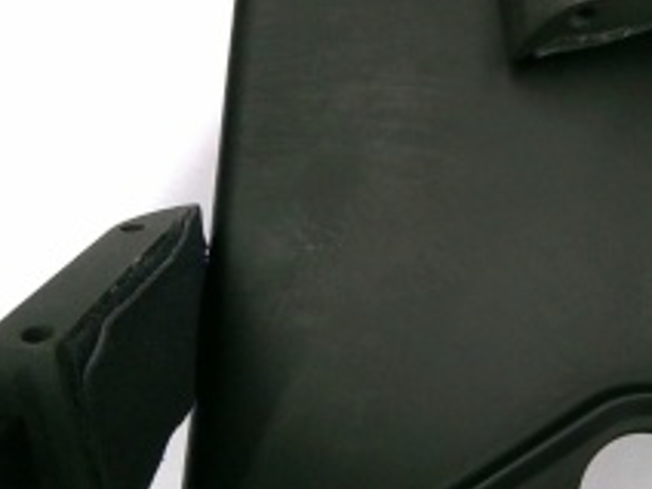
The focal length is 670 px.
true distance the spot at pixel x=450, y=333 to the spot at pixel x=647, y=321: 26 mm
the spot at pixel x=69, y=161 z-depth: 215 mm
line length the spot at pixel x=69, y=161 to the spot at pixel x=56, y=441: 162 mm
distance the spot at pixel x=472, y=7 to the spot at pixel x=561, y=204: 32 mm
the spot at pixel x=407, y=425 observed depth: 83 mm
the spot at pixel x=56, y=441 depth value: 68 mm
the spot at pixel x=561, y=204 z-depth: 86 mm
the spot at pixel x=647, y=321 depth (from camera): 82 mm
